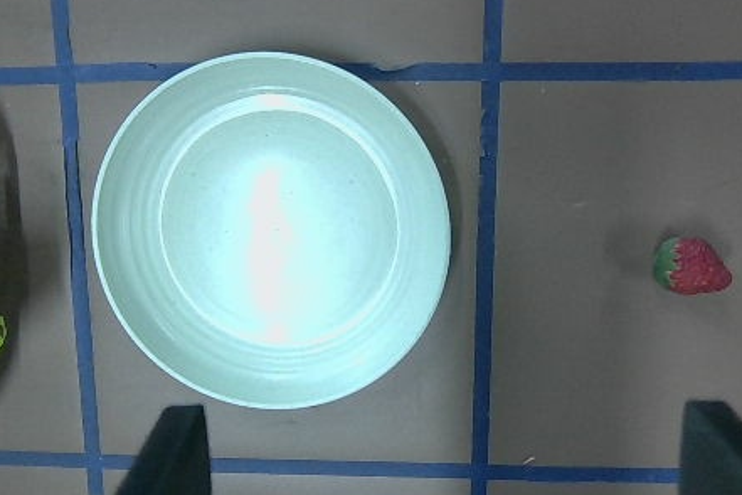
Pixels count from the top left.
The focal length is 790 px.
Give the distance from the end effector fingertips to the plate near (275, 234). Tell me briefly. Roughly 296 mm.
Looking at the image, does the strawberry near (689, 268) sit to the right of the end effector? (yes/no) Yes
